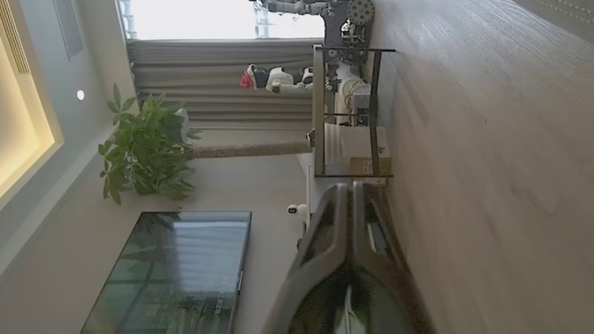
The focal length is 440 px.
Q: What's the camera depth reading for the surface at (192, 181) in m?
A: 3.36
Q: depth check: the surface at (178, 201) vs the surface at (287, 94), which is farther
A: surface at (287, 94)
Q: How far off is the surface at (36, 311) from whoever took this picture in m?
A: 2.68
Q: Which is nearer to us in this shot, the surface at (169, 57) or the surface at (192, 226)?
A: surface at (192, 226)
